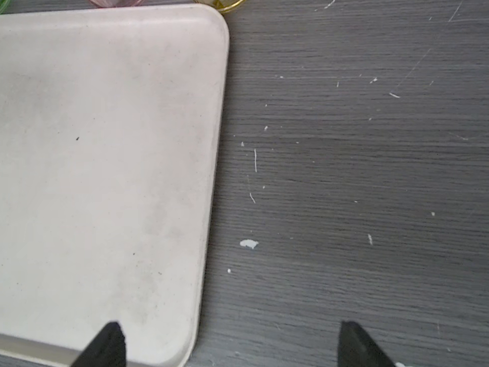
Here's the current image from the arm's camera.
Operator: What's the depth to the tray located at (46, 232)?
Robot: about 276 mm
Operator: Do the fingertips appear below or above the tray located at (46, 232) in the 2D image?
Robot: below
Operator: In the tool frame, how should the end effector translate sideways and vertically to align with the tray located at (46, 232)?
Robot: left by 158 mm and down by 96 mm
